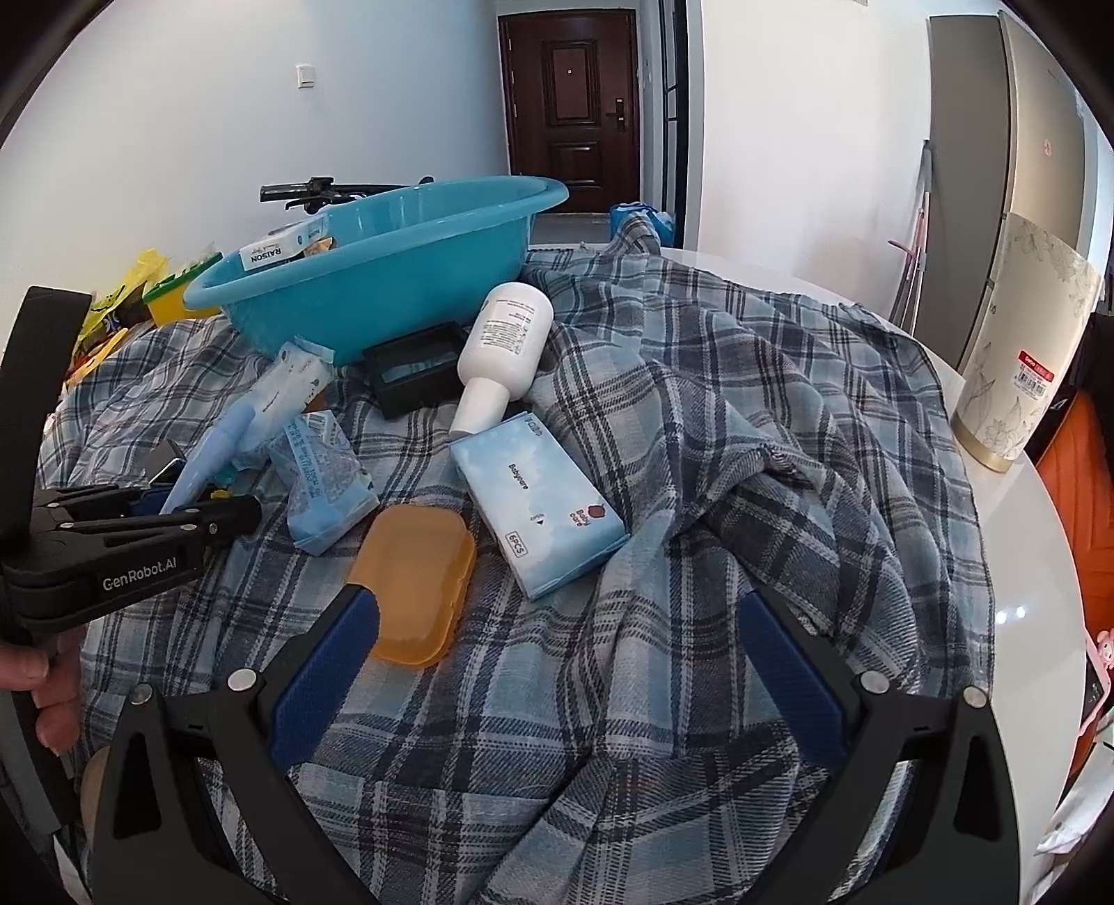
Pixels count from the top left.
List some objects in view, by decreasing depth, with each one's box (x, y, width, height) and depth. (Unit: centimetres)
white small box: [240, 214, 88, 58], 26.9 cm
blue plastic basin: [184, 176, 384, 189], 22.0 cm
white plastic bottle: [450, 283, 103, 157], 20.0 cm
blue tissue packet: [267, 411, 113, 145], 16.3 cm
blue tissue packet: [450, 413, 179, 186], 14.5 cm
orange plastic case: [348, 504, 128, 164], 14.3 cm
plaid cloth: [40, 219, 952, 686], 9.8 cm

